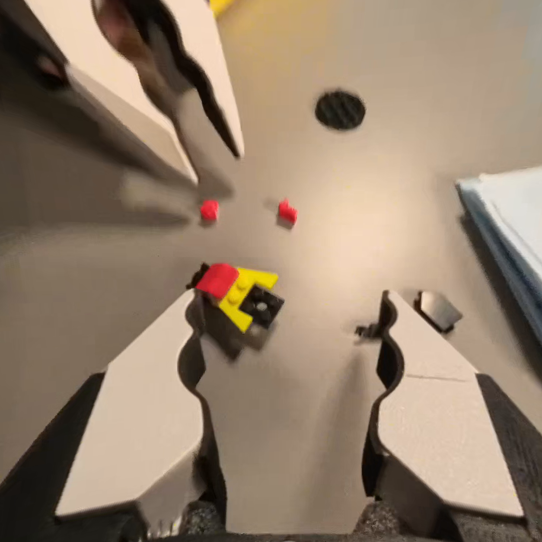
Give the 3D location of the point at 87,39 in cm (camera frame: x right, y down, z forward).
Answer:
(-7.2, -9.0, 16.2)

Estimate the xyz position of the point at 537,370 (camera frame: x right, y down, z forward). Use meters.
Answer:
(0.133, 0.051, 0.159)

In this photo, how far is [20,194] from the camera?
8.12 inches

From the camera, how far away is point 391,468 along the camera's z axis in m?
0.062

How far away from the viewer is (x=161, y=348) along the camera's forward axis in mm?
100

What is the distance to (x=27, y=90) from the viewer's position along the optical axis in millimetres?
244

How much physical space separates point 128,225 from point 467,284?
185 millimetres

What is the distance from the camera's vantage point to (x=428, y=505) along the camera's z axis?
0.055 m

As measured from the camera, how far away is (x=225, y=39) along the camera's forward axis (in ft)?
0.893

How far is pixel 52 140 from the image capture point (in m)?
0.225

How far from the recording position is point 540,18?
29.5 cm

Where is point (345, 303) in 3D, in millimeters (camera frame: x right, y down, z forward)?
(39, 19, 176)

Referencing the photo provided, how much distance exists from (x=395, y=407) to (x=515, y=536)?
31mm

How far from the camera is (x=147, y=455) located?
67 mm
